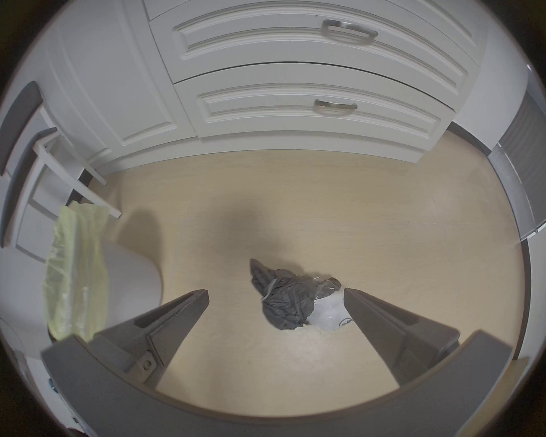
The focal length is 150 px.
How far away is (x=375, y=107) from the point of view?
10.62 inches

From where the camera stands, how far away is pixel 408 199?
0.356 meters

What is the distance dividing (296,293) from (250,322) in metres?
0.147

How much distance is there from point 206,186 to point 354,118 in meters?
0.464

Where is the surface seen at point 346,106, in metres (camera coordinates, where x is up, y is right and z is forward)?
(0.275, 0.180, 0.284)

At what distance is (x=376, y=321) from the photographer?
0.053 metres

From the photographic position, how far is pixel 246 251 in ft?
1.069

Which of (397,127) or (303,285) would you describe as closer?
(303,285)

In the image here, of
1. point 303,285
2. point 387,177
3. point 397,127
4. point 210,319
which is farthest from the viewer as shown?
point 387,177

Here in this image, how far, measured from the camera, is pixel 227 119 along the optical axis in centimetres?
35.1

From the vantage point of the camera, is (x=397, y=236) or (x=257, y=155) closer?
(x=397, y=236)

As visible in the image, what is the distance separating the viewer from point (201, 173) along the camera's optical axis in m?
0.443

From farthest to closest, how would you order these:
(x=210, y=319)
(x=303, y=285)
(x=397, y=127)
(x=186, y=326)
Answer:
(x=397, y=127) → (x=210, y=319) → (x=303, y=285) → (x=186, y=326)

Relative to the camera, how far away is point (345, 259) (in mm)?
302

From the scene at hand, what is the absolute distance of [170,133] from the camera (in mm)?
378

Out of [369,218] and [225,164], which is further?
[225,164]

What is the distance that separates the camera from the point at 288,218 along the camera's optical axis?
13.97 inches

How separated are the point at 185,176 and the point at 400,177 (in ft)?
2.391

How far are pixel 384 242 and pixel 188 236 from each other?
50.0 centimetres

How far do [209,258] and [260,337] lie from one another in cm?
20.5

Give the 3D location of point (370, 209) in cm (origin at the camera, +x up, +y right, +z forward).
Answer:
(2.3, 26.0, 35.0)

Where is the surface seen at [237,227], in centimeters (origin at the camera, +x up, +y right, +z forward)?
(-2.1, -8.8, 35.3)

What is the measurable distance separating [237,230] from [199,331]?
24.7 cm
